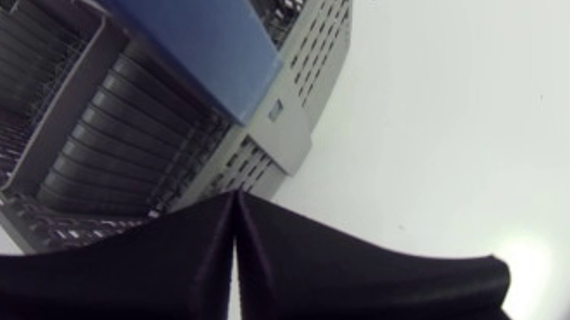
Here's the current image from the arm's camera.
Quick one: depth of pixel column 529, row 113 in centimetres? 19.5 centimetres.
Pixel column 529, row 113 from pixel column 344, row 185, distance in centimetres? About 11.7 centimetres, straight-line.
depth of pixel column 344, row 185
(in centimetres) I'd say 20.4 centimetres.
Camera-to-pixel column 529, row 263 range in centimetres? That's 18.3 centimetres.
